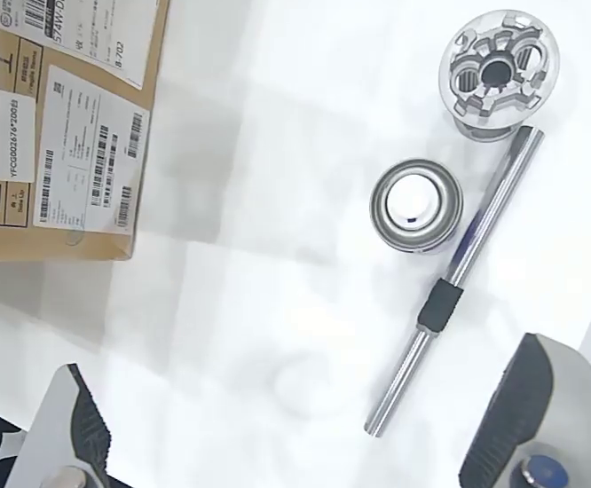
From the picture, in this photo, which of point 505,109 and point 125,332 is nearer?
point 505,109

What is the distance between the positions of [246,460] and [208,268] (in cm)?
17.1

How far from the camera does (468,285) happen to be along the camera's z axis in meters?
0.290

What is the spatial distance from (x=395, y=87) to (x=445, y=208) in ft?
0.467

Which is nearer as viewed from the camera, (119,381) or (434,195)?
(434,195)

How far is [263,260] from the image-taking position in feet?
1.145

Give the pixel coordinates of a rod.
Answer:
[460, 270]

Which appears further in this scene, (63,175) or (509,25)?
(63,175)

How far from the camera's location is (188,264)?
1.232 feet

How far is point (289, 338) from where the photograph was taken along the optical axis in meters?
0.340

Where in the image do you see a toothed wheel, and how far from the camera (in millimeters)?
[500, 74], 233 millimeters

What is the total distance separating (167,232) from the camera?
0.383 metres

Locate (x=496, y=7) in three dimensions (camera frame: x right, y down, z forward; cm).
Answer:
(12.5, -14.7, 28.6)

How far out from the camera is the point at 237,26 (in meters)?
0.357

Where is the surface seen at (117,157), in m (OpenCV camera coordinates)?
(-0.143, -0.064, 0.361)

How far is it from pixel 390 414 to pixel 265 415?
0.112 metres

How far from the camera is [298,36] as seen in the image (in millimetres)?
337

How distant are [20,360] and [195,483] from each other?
237 mm

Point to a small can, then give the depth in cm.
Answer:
(420, 206), 19.9 cm

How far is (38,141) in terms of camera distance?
29.6 centimetres
